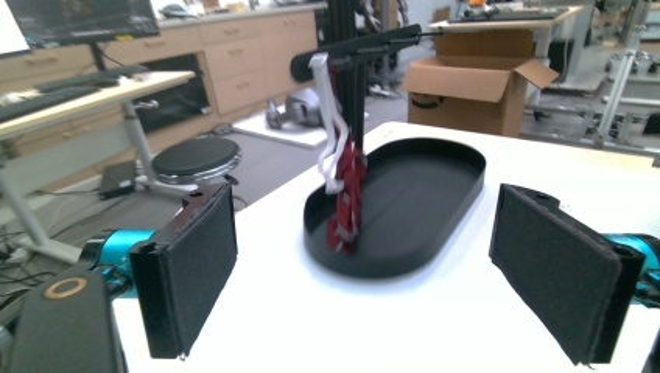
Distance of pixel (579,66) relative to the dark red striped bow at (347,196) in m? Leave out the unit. 3.77
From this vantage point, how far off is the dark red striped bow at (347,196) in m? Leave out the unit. 0.32
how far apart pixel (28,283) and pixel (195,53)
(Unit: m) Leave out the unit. 1.85
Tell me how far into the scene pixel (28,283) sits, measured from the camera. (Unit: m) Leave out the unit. 1.30
